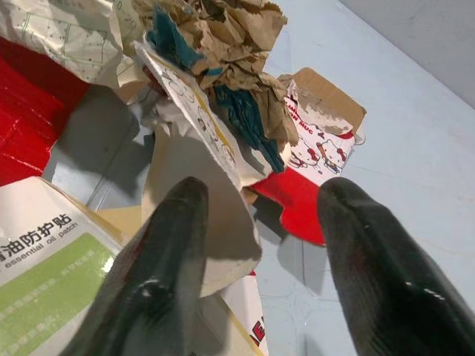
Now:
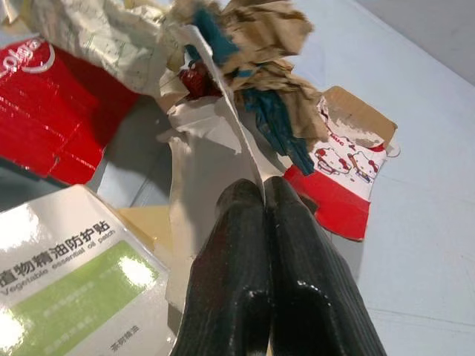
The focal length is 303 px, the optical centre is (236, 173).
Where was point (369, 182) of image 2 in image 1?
[336, 172]
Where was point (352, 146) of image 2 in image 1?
[322, 134]
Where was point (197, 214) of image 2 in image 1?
hidden
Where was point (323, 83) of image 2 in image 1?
[290, 68]
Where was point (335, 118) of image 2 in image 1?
[305, 104]
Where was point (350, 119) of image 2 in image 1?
[320, 105]
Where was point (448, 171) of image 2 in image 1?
[411, 155]
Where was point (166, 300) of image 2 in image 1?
hidden
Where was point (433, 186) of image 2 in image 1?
[398, 171]
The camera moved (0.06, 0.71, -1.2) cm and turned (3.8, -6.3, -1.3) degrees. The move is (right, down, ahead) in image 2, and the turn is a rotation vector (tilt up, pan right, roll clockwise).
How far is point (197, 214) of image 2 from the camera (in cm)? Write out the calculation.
In image 1: hidden, so can't triangulate
Depth ≈ 13.6 cm
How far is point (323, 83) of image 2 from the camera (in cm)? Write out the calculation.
In image 1: (290, 68)
Lens distortion: small
Without the rotation = (290, 68) rotated by (-3.8, 6.3, 1.3) degrees = (326, 89)
Parallax in y = 89 − 83 = 6 px, too small to triangulate
Depth ≈ 30.4 cm
